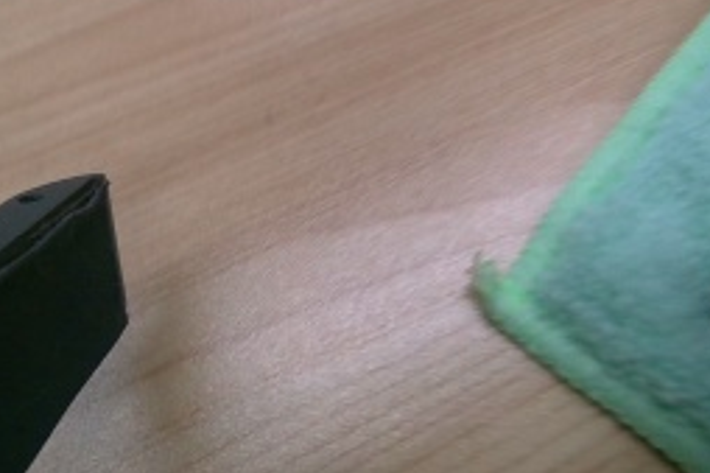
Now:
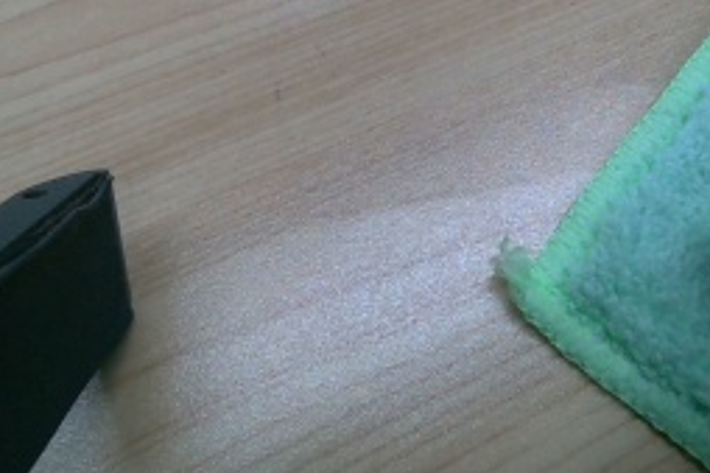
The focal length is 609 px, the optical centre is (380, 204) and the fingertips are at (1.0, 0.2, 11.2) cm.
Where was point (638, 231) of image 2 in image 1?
[604, 238]
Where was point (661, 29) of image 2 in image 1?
[627, 51]
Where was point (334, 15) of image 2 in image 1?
[322, 42]
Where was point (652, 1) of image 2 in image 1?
[620, 23]
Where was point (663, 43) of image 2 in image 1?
[629, 64]
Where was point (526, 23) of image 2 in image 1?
[502, 47]
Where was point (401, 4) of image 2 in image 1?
[384, 30]
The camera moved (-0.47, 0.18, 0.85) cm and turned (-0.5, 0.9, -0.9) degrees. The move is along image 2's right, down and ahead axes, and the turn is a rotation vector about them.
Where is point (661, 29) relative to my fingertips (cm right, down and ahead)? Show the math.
Match in image 1: (627, 51)
Lens distortion: small
With the camera's turn undone = (627, 51) rotated by (0.5, -0.9, 0.9) degrees = (619, 50)
Disparity in x = 619 − 661 = -42 px
Pixels from centre = 619 − 380 = 239 px
Depth = (focal length × move right − pixels from centre × move ahead) / disparity = (609 × (-0.47) − 239 × 0.85) / (-42) = (-286.23 − 203.15) / (-42) = -489.38 / (-42) = 11.7 cm
Right of the camera = (x − centre x) × depth / focal length = (661 − 380) × 11.7 / 609 = 5.4 cm
Down from the camera = (y − centre y) × depth / focal length = (29 − 204) × 11.7 / 609 = -3.4 cm
From the fingertips = (right, down, depth) − fingertips = (5.4, -3.4, 11.7) − (1.0, 0.2, 11.2) = (4.4, -3.6, 0.5) cm
Would closing now pinch that exact spot? no
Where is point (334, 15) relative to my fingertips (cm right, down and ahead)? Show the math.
Match in image 1: (322, 42)
Lens distortion: small
With the camera's turn undone = (322, 42) rotated by (0.5, -0.9, 0.9) degrees = (315, 35)
Disparity in y = 35 − 15 = 20 px
Pixels from centre = 35 − 204 = -169 px
Depth = (focal length × move down − pixels from centre × move ahead) / disparity = (609 × 0.18 − (-169) × 0.85) / 20 = (109.62 − (-143.65)) / 20 = 253.27 / 20 = 12.7 cm
Right of the camera = (x − centre x) × depth / focal length = (334 − 380) × 12.7 / 609 = -1.0 cm
Down from the camera = (y − centre y) × depth / focal length = (15 − 204) × 12.7 / 609 = -3.9 cm
From the fingertips = (right, down, depth) − fingertips = (-1.0, -3.9, 12.7) − (1.0, 0.2, 11.2) = (-2.0, -4.1, 1.5) cm
Would closing now pinch that exact spot? no
